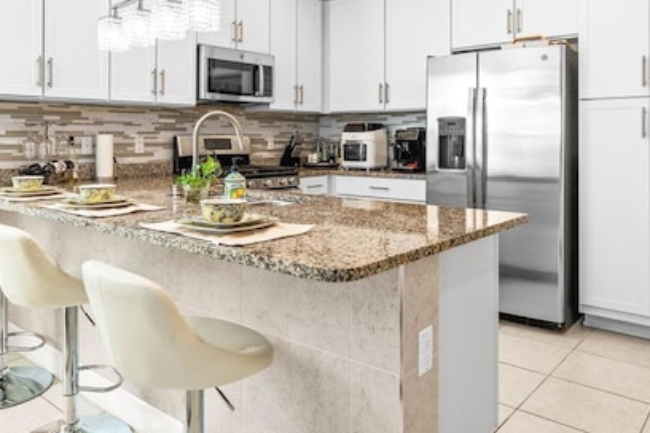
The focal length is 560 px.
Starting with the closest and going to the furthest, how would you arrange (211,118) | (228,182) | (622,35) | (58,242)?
(228,182) < (58,242) < (622,35) < (211,118)

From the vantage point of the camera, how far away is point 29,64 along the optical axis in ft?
9.73

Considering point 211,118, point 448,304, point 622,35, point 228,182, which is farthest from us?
point 211,118

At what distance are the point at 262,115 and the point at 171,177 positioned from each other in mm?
1192

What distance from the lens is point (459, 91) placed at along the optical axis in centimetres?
376

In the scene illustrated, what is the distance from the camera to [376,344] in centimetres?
153

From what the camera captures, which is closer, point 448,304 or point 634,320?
point 448,304

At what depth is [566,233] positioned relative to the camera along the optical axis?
3513 millimetres

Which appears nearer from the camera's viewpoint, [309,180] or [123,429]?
[123,429]

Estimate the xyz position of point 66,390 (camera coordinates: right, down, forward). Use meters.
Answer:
(-0.95, 0.64, 2.08)

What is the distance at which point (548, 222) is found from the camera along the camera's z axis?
137 inches

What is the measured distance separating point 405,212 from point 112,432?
1.44m

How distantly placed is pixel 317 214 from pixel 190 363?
0.88m

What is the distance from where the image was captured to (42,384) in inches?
106

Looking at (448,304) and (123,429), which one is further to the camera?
(123,429)

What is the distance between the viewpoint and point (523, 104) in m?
3.51

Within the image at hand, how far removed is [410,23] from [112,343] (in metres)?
3.75

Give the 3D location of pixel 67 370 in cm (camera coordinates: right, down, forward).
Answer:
(-94, 56, 207)

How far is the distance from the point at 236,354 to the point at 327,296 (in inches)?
13.1

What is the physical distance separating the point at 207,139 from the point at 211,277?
246 cm

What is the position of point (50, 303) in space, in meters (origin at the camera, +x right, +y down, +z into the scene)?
(-0.94, 0.29, 1.91)

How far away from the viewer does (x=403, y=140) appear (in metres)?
4.56

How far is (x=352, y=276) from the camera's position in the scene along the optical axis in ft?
3.92
